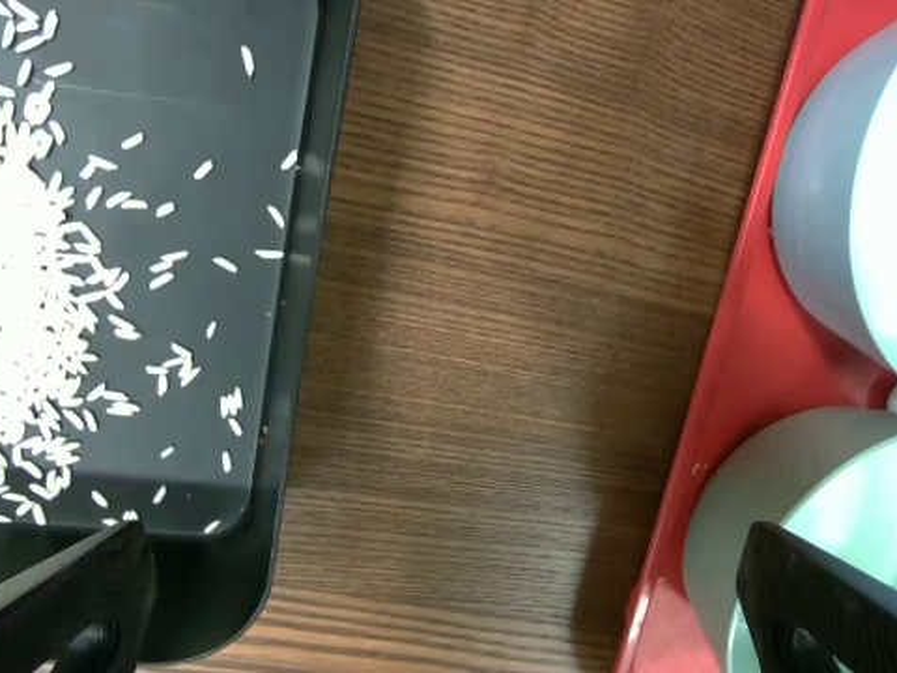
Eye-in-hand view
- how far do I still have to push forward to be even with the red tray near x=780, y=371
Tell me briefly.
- 11.1 cm ahead.
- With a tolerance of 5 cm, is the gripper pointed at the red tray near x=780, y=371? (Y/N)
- N.
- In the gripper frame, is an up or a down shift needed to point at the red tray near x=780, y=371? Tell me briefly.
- It's down in the gripper's frame.
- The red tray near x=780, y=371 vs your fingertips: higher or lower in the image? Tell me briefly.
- In the image, the red tray near x=780, y=371 appears higher than the fingertips.
